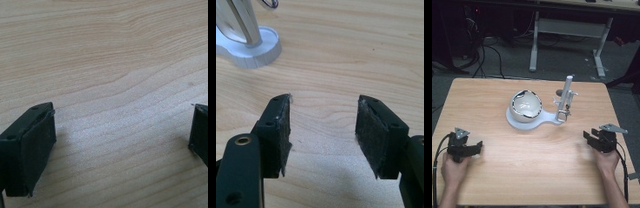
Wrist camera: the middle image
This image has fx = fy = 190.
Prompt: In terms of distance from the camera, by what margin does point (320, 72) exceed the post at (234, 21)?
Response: 1.7 in

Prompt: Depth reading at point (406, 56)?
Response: 8.0 in

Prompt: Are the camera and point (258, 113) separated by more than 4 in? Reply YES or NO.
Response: YES

